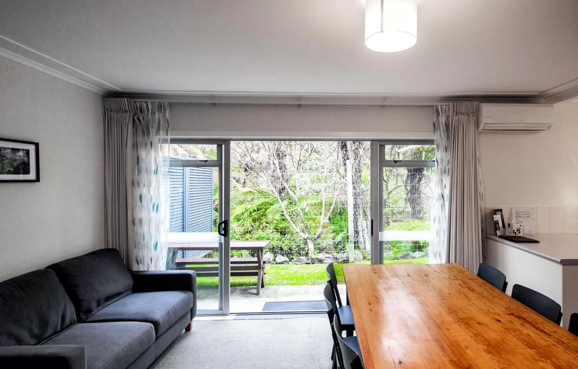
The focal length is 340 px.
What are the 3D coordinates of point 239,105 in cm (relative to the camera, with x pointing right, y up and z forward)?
(-56, 91, 388)

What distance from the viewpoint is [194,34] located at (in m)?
2.20

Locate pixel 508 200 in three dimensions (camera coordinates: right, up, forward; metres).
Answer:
(2.49, -0.18, 3.85)

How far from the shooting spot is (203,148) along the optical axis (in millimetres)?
3982

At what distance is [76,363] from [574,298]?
3.54 m

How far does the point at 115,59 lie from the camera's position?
268 cm

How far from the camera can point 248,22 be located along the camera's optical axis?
203cm

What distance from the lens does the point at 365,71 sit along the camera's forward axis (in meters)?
2.90

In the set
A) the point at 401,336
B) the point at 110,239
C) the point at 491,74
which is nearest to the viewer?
the point at 401,336

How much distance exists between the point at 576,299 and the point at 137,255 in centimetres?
411

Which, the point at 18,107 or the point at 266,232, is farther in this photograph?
the point at 266,232

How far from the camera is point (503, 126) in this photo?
3.69 metres

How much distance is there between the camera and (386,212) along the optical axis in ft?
13.3

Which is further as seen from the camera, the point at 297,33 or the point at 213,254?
the point at 213,254

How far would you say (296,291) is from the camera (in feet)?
17.1

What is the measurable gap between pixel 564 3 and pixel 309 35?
1380mm

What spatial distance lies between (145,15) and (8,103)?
55.0 inches

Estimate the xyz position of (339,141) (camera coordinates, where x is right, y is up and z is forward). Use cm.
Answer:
(68, 59, 458)

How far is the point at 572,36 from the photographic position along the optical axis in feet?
7.23

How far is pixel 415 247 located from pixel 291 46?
9.34 ft

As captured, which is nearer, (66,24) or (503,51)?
(66,24)

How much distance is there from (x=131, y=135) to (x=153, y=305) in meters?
1.85

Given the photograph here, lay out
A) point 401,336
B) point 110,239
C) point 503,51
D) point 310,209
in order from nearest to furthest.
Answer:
point 401,336, point 503,51, point 110,239, point 310,209
